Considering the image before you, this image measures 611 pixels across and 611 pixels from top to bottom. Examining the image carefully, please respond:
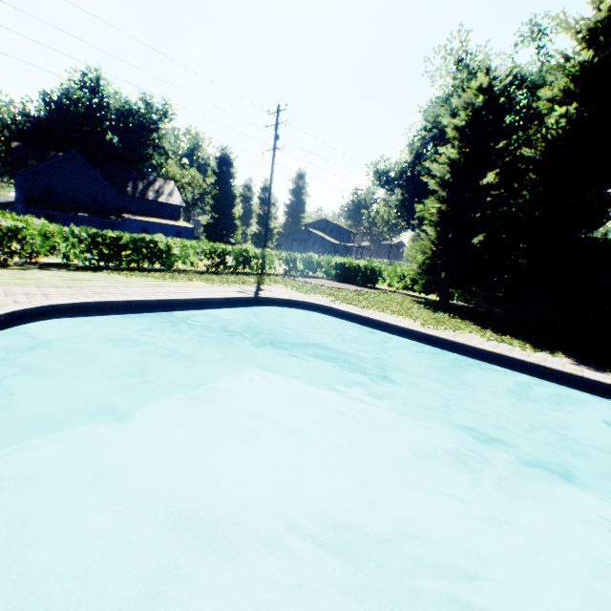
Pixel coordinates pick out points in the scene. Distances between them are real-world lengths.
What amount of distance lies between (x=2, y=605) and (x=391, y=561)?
5293 mm

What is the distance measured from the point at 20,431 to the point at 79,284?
16.1 ft

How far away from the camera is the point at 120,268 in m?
15.4

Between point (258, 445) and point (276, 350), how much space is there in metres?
5.74

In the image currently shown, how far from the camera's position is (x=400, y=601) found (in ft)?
14.0

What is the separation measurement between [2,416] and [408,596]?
337 inches

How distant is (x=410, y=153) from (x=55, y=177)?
145ft

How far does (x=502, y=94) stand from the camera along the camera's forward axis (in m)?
15.1

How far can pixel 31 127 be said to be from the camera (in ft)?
156

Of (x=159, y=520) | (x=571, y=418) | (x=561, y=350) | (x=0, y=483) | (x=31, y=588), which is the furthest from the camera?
(x=561, y=350)

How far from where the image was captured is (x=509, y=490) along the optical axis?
22.1ft

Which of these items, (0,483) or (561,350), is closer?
(0,483)

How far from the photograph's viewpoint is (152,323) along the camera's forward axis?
9.54m

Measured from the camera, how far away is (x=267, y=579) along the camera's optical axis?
4438mm

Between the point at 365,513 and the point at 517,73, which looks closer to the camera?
the point at 365,513

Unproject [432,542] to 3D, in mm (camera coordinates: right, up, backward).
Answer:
(2197, -4089, -5266)

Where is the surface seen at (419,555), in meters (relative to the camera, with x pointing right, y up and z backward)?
(1.87, -4.10, -5.01)

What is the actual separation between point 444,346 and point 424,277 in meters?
10.3

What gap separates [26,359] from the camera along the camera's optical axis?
7.11 meters

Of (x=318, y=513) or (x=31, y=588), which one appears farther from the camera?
(x=318, y=513)

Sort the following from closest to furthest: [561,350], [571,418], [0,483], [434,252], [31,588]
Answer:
[31,588] < [0,483] < [571,418] < [561,350] < [434,252]

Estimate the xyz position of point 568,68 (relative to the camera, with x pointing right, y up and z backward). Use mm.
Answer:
(10742, 9689, -12477)

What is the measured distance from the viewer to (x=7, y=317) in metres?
6.51
